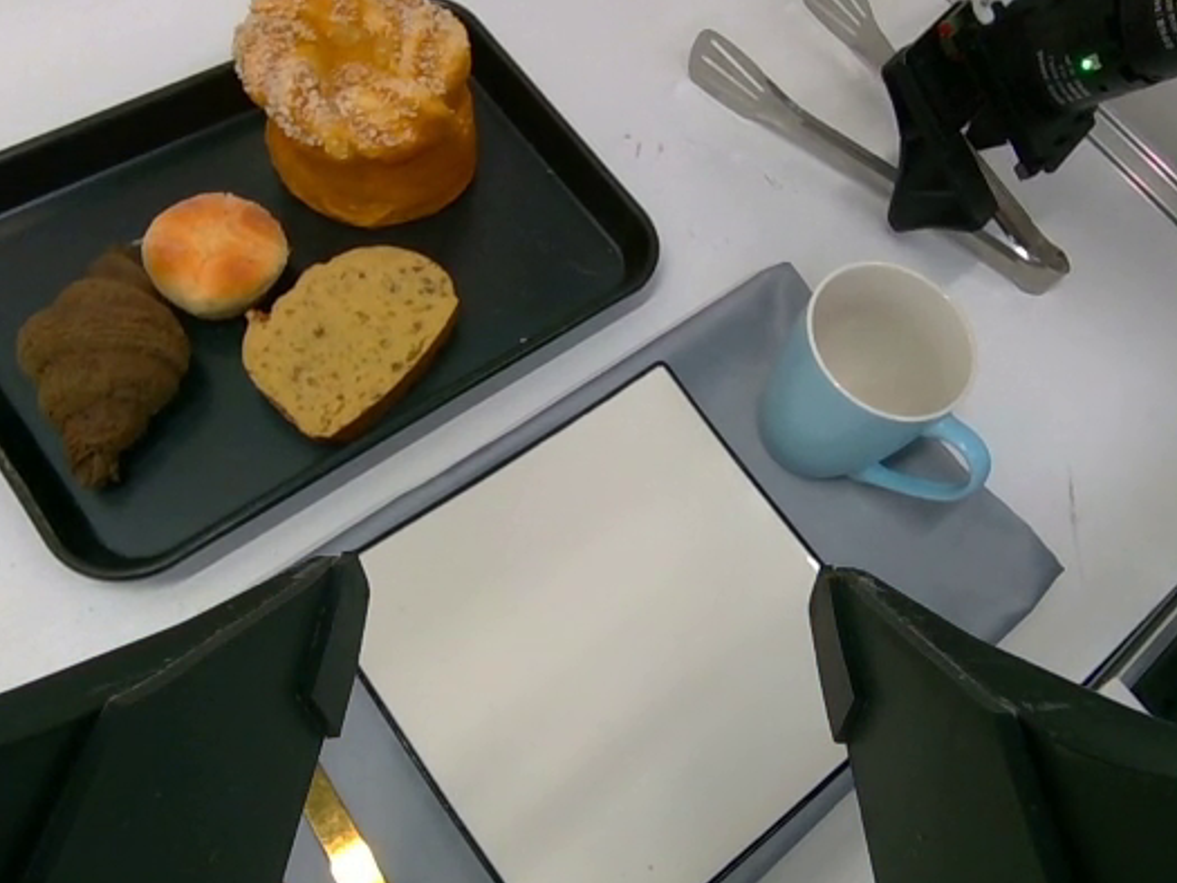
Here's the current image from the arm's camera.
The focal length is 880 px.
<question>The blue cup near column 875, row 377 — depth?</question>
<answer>0.447 metres</answer>
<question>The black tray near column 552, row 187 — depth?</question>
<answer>0.518 metres</answer>
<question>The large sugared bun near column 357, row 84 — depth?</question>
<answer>0.433 metres</answer>
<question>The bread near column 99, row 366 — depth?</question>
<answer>0.389 metres</answer>
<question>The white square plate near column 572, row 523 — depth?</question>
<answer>0.431 metres</answer>
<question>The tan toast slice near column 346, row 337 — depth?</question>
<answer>0.436 metres</answer>
